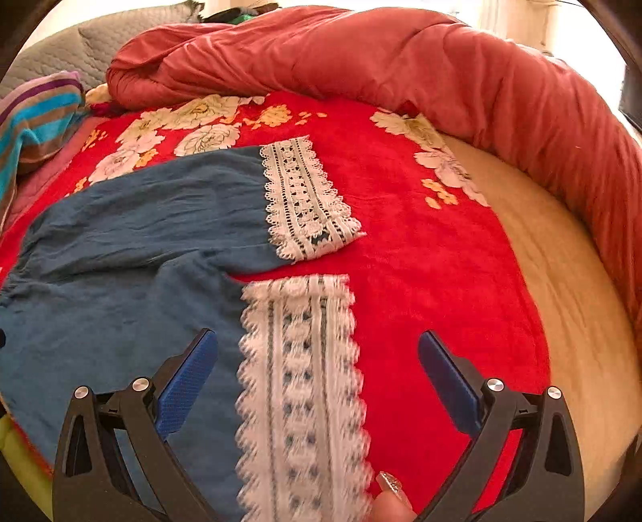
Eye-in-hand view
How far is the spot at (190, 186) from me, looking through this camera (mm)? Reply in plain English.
Somewhere near 243 millimeters.
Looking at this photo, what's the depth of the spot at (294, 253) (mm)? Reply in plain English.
The depth is 184 millimeters.
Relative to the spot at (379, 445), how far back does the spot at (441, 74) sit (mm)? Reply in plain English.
Something like 225 millimeters.
